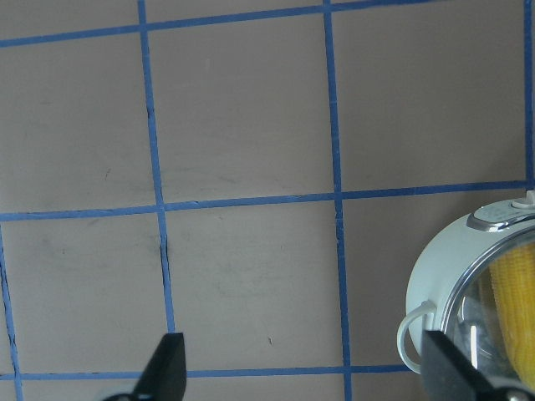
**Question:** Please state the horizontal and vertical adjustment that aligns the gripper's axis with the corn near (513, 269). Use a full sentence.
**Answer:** The sideways and vertical offset from the gripper's axis to the corn near (513, 269) is 9.7 inches right and 1.6 inches down.

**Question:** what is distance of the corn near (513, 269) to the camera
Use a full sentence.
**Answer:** From the lens, the corn near (513, 269) is about 16.1 inches away.

